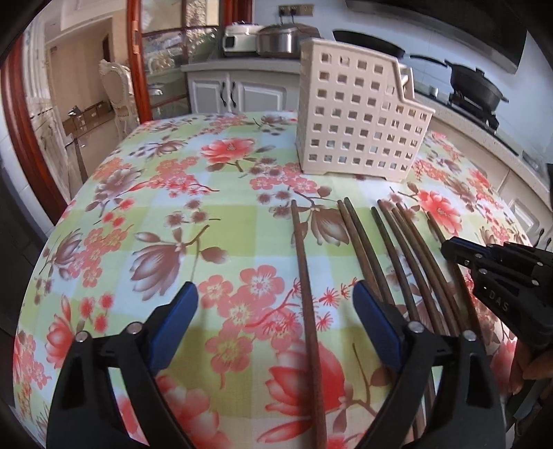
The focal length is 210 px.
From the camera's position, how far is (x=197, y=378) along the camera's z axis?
0.325 feet

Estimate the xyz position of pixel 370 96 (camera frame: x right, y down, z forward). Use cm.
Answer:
(9.1, -12.5, 16.2)

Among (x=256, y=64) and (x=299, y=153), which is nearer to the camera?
(x=299, y=153)

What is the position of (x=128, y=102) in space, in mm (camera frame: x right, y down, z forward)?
(-1435, -1221, 1442)

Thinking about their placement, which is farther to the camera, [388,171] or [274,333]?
[388,171]

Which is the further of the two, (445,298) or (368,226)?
(368,226)

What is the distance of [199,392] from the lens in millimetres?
93

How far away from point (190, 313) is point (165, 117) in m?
1.437

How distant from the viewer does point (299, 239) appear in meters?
0.172

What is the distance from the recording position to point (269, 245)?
0.554 ft

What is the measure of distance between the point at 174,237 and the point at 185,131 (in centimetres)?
24.6

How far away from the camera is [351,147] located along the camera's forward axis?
0.208m

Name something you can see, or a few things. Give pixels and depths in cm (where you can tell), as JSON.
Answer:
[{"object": "chair", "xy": [117, 93], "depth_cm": 137.1}, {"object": "holder", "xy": [359, 114], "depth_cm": 17.8}, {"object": "rice cooker", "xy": [241, 37]}]

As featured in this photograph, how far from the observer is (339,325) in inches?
4.98

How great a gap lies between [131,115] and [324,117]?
2303mm

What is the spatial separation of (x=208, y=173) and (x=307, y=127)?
12.2 cm

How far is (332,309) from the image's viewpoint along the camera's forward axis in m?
0.134

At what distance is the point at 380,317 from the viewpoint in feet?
0.267
